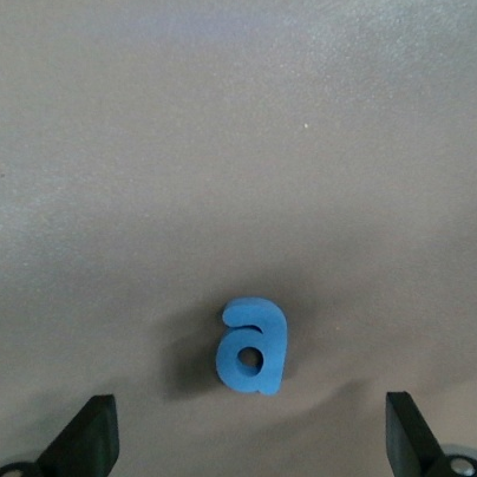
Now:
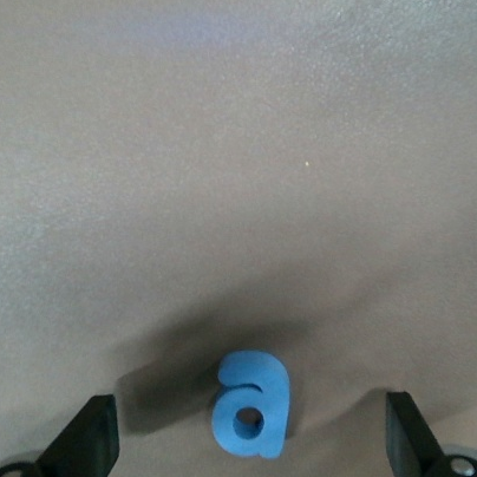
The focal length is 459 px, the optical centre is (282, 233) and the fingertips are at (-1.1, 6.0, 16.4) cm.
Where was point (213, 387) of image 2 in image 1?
[218, 328]
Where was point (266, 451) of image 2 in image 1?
[265, 388]
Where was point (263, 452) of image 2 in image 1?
[263, 389]
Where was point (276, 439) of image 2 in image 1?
[275, 378]
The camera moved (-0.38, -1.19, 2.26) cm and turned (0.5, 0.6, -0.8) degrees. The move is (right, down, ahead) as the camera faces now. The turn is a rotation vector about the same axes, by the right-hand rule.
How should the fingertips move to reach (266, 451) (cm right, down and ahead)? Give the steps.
Same point in image 1: (265, 388)
Lens distortion: small
Corrected for the turn = (265, 388) rotated by (-0.5, -0.6, 0.8) degrees = (258, 392)
Disparity in y = 392 − 451 = -59 px
Pixels from centre = 392 − 233 = 159 px
Depth = (focal length × move down − pixels from centre × move ahead) / disparity = (459 × (-1.19) − 159 × 2.26) / (-59) = (-546.21 − 359.34) / (-59) = -905.55 / (-59) = 15.3 cm
Right of the camera = (x − centre x) × depth / focal length = (266 − 282) × 15.3 / 459 = -0.5 cm
Down from the camera = (y − centre y) × depth / focal length = (451 − 233) × 15.3 / 459 = 7.3 cm
Offset = (right, down, depth) − fingertips = (-0.5, 7.3, 15.3) − (-1.1, 6.0, 16.4) = (0.6, 1.3, -1.1) cm
Would closing now pinch that exact spot? maybe
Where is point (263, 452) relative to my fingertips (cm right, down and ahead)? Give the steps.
Same point in image 1: (263, 389)
Lens distortion: small
Corrected for the turn = (263, 389) rotated by (-0.5, -0.6, 0.8) degrees = (256, 393)
Disparity in y = 393 − 452 = -59 px
Pixels from centre = 393 − 233 = 160 px
Depth = (focal length × move down − pixels from centre × move ahead) / disparity = (459 × (-1.19) − 160 × 2.26) / (-59) = (-546.21 − 361.6) / (-59) = -907.81 / (-59) = 15.4 cm
Right of the camera = (x − centre x) × depth / focal length = (263 − 282) × 15.4 / 459 = -0.6 cm
Down from the camera = (y − centre y) × depth / focal length = (452 − 233) × 15.4 / 459 = 7.3 cm
Offset = (right, down, depth) − fingertips = (-0.6, 7.3, 15.4) − (-1.1, 6.0, 16.4) = (0.5, 1.3, -1.0) cm
Would closing now pinch that exact spot? maybe
